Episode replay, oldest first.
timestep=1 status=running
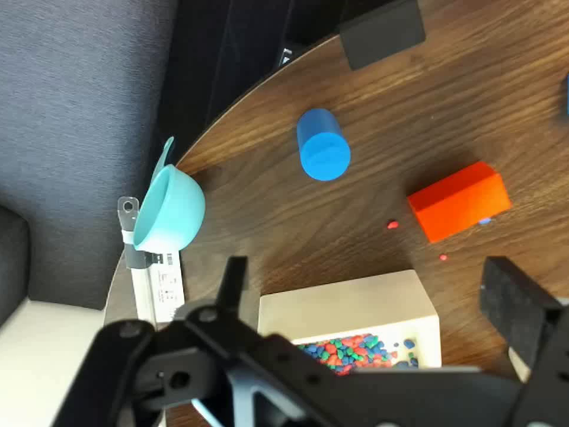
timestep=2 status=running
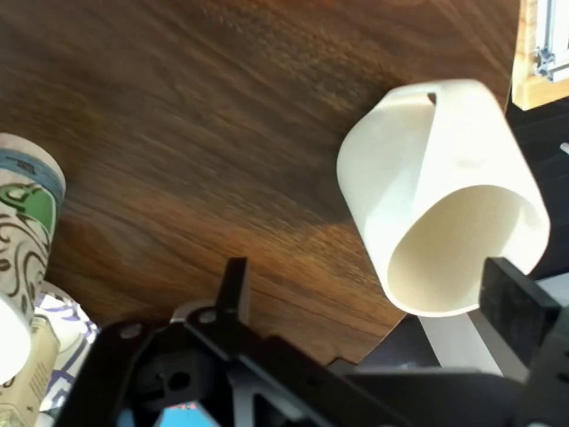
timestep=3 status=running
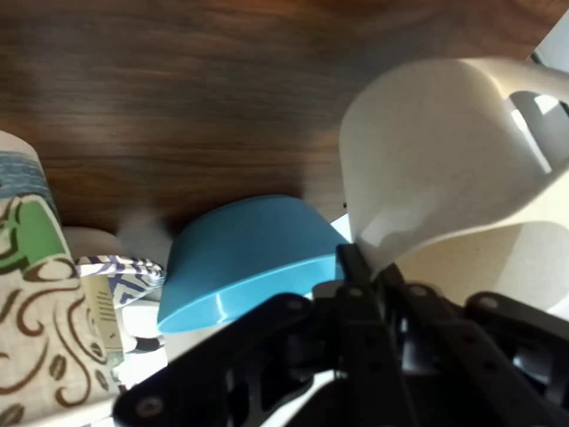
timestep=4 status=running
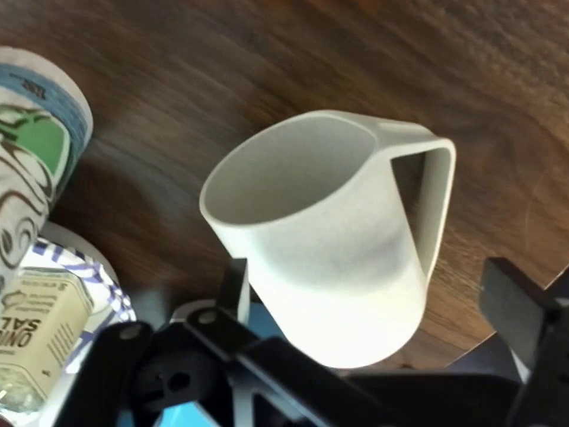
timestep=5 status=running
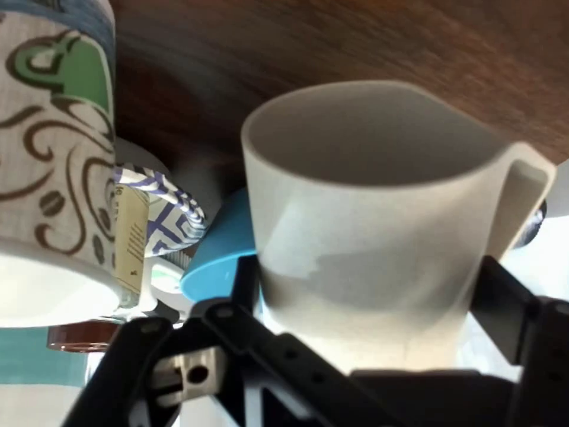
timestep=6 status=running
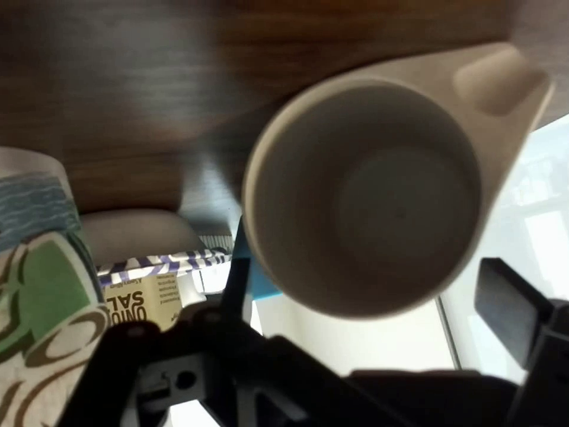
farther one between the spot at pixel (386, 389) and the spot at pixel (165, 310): the spot at pixel (165, 310)
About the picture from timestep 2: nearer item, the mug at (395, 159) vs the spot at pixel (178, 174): the mug at (395, 159)
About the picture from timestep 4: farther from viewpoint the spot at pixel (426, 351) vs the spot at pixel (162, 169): the spot at pixel (426, 351)
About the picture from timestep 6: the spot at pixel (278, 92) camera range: 14.4 centimetres
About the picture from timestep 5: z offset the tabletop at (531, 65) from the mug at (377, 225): 9.5 centimetres
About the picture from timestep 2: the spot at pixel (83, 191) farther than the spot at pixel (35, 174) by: 4.0 centimetres
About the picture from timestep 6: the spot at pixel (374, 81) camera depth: 14.2 centimetres
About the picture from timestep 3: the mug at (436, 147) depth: 14.4 centimetres
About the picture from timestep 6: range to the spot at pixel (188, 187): 22.7 centimetres
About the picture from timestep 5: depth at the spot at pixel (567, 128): 26.0 centimetres
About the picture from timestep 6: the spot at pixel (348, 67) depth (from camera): 13.8 centimetres
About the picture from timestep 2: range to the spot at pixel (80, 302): 32.0 centimetres
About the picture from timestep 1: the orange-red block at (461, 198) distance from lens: 30.8 centimetres
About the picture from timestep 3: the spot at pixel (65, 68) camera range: 15.6 centimetres
